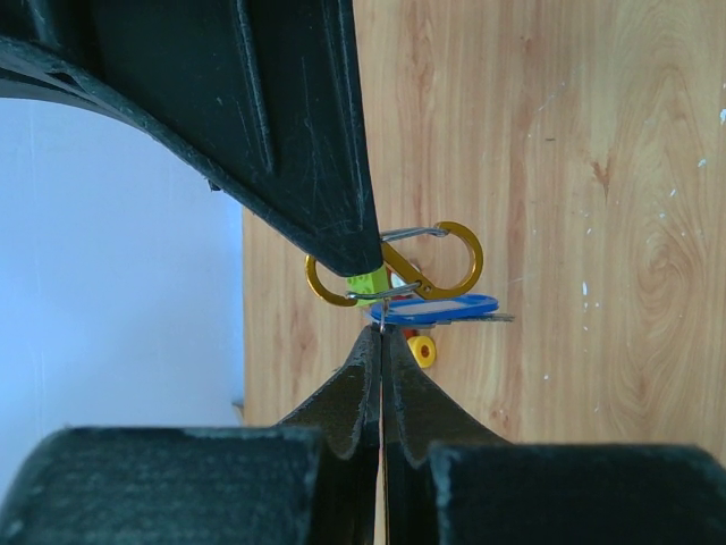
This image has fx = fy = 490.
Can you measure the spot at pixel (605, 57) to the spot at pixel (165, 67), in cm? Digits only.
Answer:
29.0
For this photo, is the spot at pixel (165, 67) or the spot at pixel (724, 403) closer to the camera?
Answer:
spot at pixel (165, 67)
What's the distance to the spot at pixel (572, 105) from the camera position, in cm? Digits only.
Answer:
32.2
